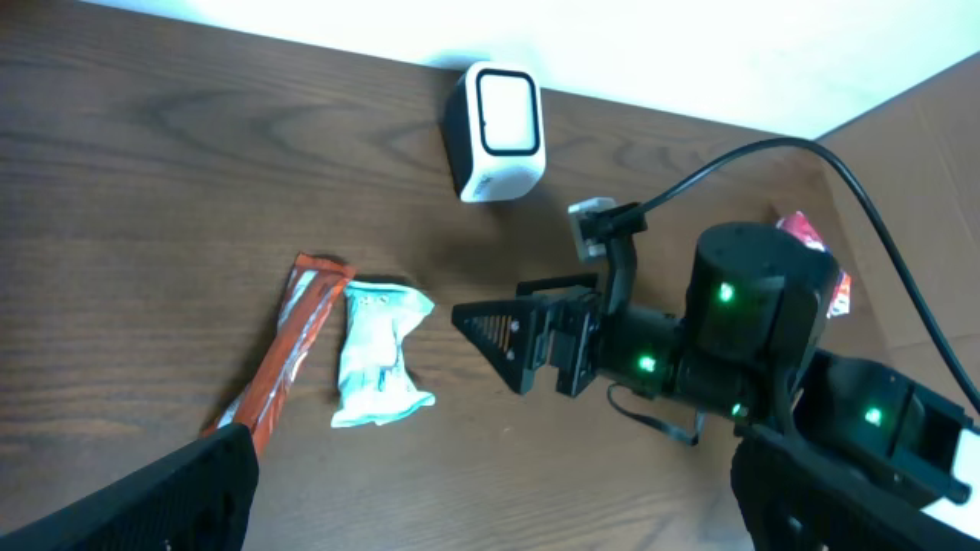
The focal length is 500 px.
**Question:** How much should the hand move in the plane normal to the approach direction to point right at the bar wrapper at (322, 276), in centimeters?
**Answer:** Shift 14.3 cm to the left and 11.1 cm down.

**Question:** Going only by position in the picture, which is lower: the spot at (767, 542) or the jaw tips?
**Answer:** In the picture, the spot at (767, 542) appears lower than the jaw tips.

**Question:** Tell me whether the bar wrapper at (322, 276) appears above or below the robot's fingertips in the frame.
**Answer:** In the frame, the bar wrapper at (322, 276) is above the robot's fingertips.

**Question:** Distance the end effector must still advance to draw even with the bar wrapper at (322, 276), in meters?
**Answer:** 0.302 m or so.

